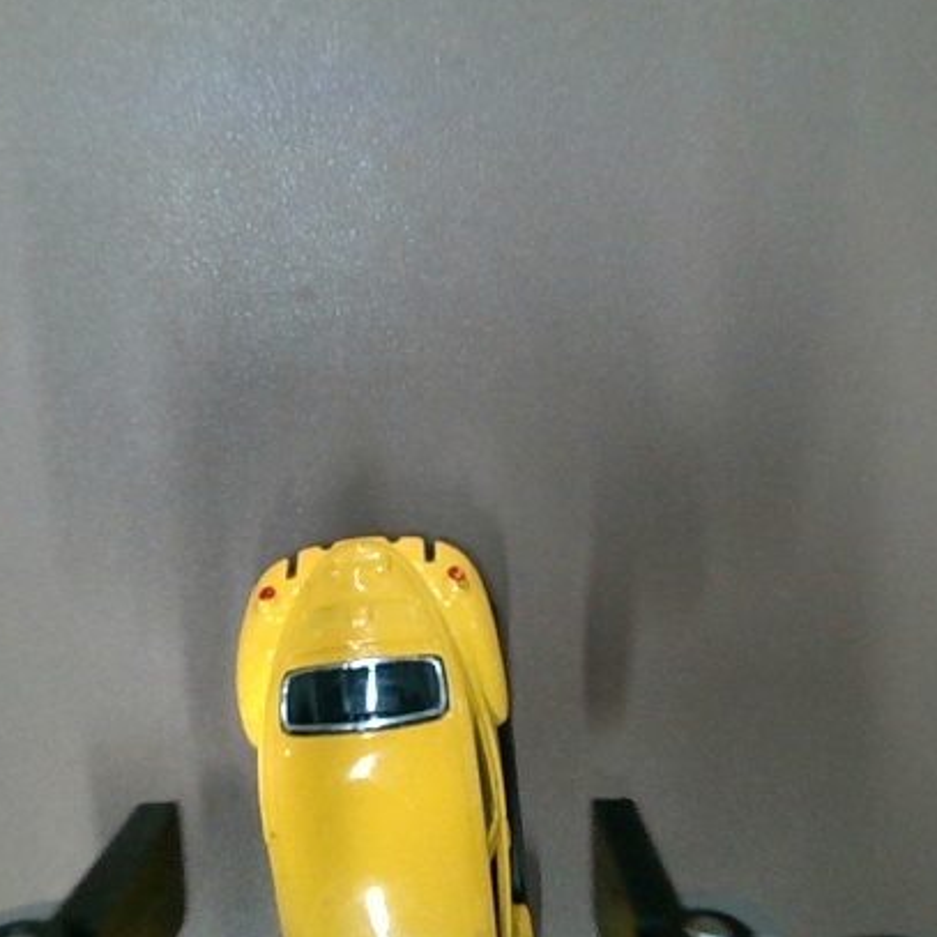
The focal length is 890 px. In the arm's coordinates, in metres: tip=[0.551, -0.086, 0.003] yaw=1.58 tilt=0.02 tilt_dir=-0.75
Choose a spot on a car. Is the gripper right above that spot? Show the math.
Car: pixel (387, 811)
Spot straight below the gripper: (389, 827)
Offset right in the image: about 0.001 m
Offset up in the image: about 0.012 m
Image right, in the arm's axes = (cos(yaw), sin(yaw)) = (cos(1.58), sin(1.58)) = (-0.009, 1.000)
Image up, in the arm's axes = (-sin(yaw), cos(yaw)) = (-1.000, -0.009)
Move = offset right * image right + offset up * image up = 0.001 * (-0.009, 1.000) + 0.012 * (-1.000, -0.009) = (-0.012, 0.001) m
New position = tip + move = (0.551, -0.086) + (-0.012, 0.001) = (0.539, -0.085) m
Distance to move = sqrt((-0.012)^2 + 0.001^2) = 0.012 m
Lined up (within 0.02 m)? 0.012 < 0.02, so yes
